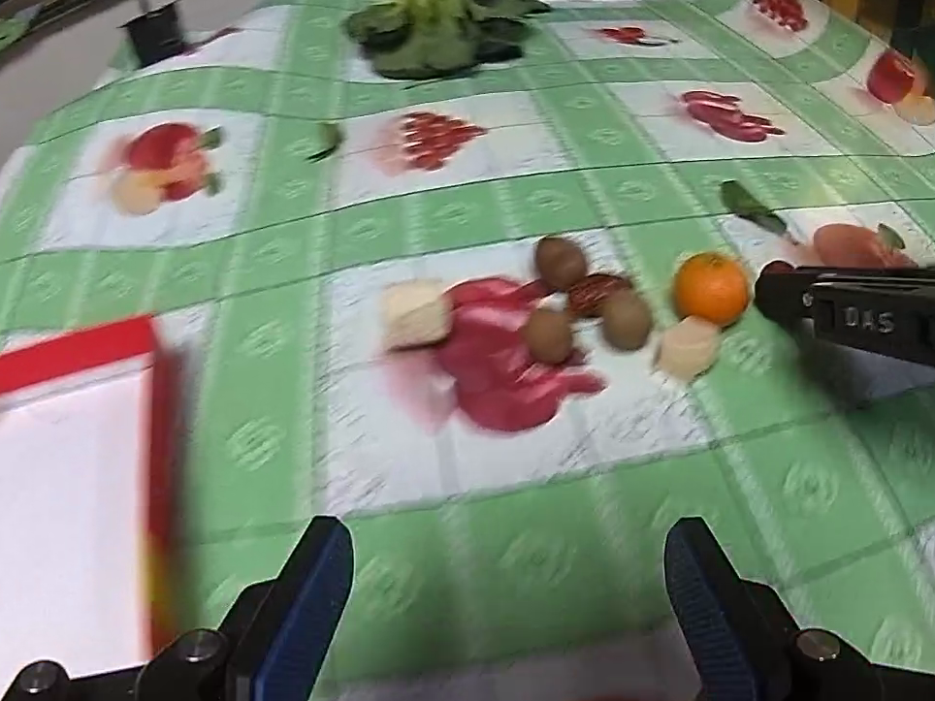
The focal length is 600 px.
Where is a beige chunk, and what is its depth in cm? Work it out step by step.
Location: (415, 307)
Edge pixels: (382, 316), (451, 311)
Span in the image = √((451 − 382)² + (316 − 311)²) = 69 px
Real span ≈ 2.6 cm
Depth = focal length × real span ÷ span in the image = 600 × 2.6 ÷ 69 = 22.6 cm
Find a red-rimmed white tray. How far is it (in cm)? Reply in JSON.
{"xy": [27, 561], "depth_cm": 16.7}
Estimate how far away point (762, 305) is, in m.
0.243
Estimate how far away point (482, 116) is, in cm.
38.5
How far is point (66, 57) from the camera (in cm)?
92.9
